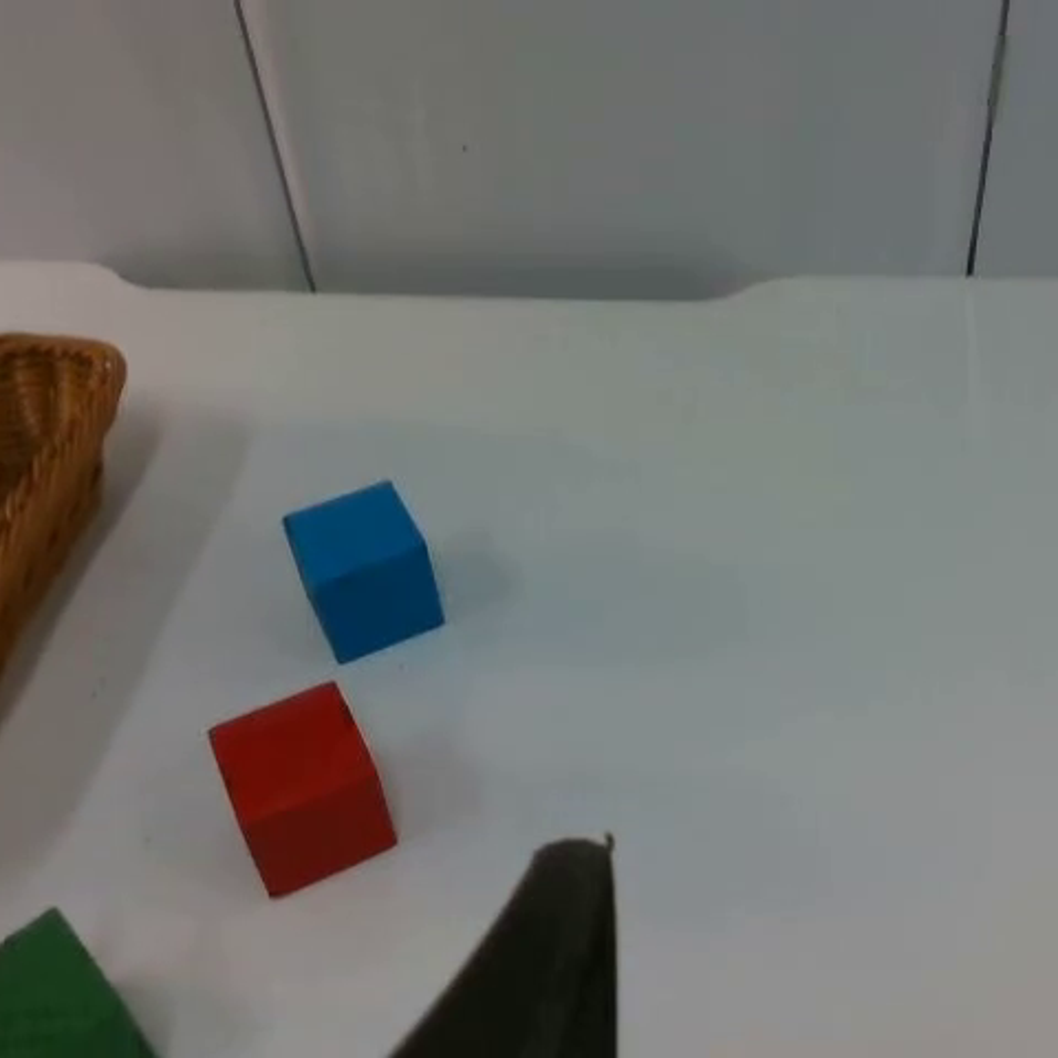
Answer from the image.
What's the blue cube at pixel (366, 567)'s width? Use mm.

Around 51 mm across.

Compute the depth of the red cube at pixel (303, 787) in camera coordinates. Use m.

I'd say 0.479 m.

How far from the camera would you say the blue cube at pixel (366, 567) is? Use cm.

It's roughly 55.8 cm from the lens.

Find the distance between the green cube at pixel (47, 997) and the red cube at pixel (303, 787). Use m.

Somewhere around 0.101 m.

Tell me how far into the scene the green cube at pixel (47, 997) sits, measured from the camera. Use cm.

Approximately 42.5 cm.

